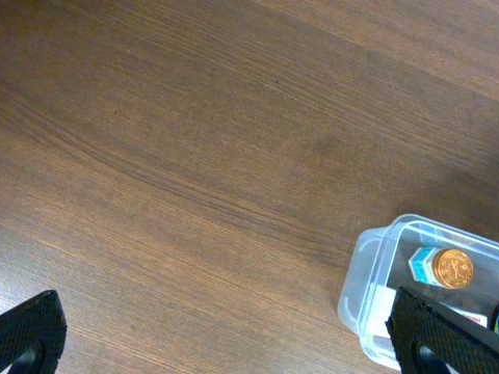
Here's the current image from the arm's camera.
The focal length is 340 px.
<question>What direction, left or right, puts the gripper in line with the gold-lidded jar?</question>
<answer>Right</answer>
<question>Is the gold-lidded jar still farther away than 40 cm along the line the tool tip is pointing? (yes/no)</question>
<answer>No</answer>
